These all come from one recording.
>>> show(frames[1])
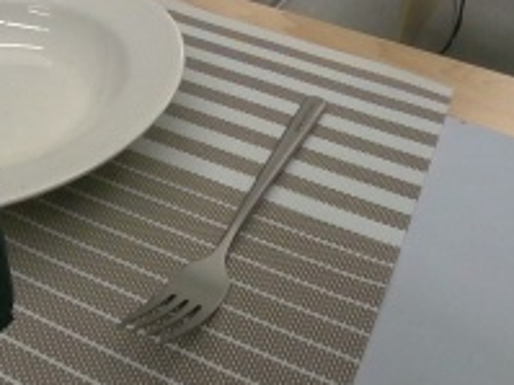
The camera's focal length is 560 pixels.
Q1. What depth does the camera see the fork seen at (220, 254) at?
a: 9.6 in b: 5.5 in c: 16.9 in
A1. a

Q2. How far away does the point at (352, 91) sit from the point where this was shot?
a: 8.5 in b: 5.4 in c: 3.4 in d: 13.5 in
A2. d

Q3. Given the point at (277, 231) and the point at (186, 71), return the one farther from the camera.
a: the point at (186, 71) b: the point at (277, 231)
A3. a

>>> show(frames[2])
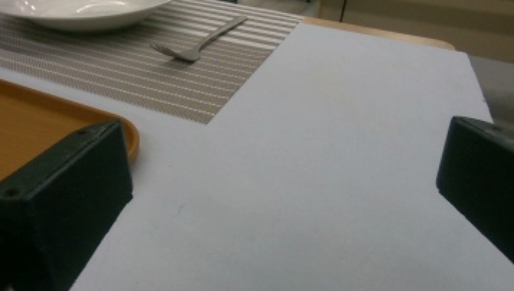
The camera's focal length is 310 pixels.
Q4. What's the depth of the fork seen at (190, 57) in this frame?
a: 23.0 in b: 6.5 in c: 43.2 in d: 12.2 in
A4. d

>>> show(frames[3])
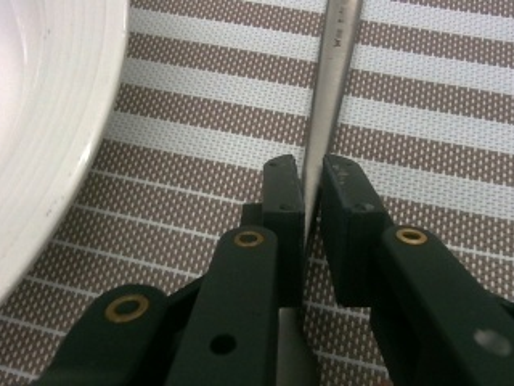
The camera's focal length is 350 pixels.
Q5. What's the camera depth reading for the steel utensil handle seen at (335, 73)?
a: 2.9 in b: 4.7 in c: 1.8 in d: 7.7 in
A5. b

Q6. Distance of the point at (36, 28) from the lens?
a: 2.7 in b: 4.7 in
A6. b

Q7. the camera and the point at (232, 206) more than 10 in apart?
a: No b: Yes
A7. a

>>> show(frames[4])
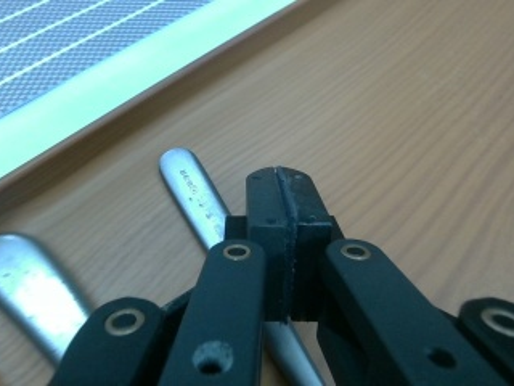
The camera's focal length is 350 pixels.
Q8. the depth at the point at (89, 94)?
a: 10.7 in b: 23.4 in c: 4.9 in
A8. c

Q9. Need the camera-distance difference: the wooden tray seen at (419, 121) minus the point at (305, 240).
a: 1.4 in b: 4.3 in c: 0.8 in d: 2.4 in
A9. d

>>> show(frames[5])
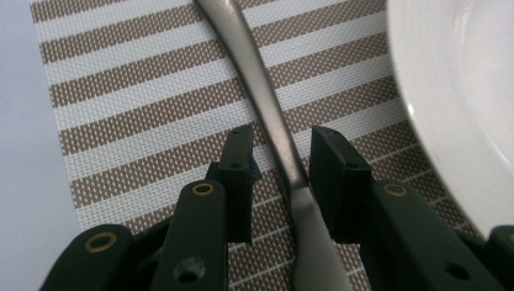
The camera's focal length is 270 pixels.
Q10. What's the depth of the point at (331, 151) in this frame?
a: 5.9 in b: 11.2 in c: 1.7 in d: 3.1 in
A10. d

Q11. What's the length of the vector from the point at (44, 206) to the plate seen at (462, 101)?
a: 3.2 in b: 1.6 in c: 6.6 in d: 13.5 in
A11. c

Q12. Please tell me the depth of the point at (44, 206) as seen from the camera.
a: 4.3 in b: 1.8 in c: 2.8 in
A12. a

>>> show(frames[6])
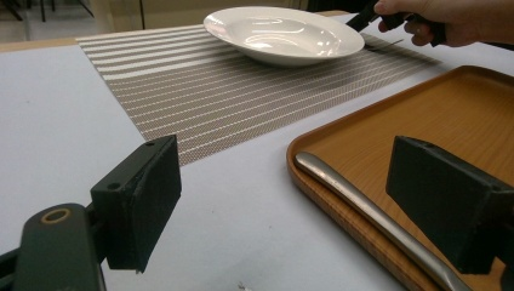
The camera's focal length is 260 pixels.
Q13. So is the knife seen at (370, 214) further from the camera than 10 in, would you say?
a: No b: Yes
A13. a

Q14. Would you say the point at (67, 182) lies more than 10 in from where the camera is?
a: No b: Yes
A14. a

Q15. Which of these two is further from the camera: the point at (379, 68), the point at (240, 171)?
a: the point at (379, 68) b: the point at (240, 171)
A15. a

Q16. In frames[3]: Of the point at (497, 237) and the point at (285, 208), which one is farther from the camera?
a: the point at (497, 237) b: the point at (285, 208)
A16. a

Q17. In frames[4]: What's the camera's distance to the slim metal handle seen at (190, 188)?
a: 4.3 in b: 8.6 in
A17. a

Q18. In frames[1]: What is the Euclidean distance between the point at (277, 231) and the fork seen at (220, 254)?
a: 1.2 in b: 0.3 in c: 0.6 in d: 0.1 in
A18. a

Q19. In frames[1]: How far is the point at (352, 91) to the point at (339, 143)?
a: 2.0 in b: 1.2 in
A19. a

